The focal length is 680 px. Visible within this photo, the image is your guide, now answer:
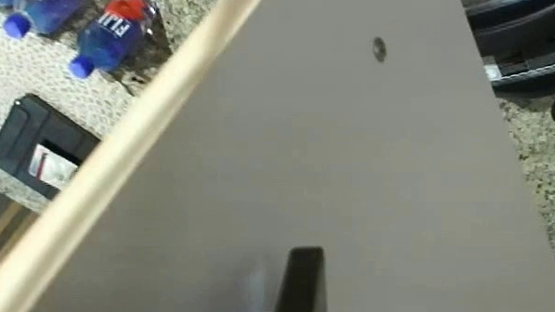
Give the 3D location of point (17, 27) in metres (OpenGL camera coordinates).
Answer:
(-0.365, 0.181, -1.067)

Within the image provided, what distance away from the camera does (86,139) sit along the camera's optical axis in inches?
48.83

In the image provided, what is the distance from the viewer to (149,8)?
115.8 centimetres

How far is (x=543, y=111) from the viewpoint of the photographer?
1014 mm

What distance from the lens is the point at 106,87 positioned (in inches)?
45.75

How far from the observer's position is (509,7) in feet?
2.102

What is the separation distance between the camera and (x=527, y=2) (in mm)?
630

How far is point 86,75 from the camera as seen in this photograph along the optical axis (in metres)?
1.065

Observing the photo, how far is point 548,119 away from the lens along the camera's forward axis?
1.020 meters

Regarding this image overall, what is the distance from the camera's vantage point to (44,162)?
4.291 feet

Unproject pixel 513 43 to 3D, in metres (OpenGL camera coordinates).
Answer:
(0.231, 0.111, -0.649)
